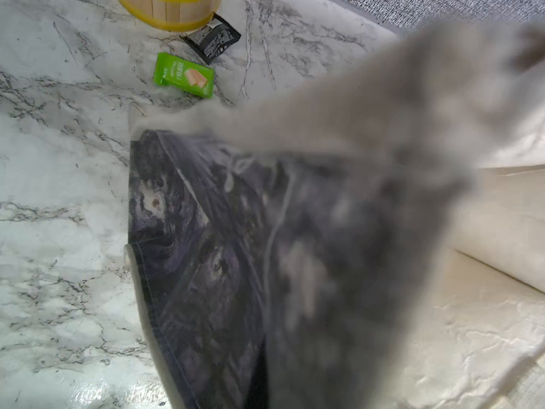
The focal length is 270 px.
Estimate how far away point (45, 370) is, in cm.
28.5
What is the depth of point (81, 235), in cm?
31.9
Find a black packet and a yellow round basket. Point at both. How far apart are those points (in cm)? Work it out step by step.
Black packet: at (213, 38), depth ~ 40.2 cm
Yellow round basket: at (166, 10), depth ~ 37.1 cm
Difference across the image ~ 6.1 cm
Depth difference = 40.2 - 37.1 = 3.1 cm
Total distance = sqrt(difference across the image**2 + depth difference**2) = sqrt(6.1**2 + 3.1**2) = 6.8 cm
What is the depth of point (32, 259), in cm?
29.9
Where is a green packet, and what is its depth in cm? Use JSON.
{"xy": [185, 75], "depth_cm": 38.4}
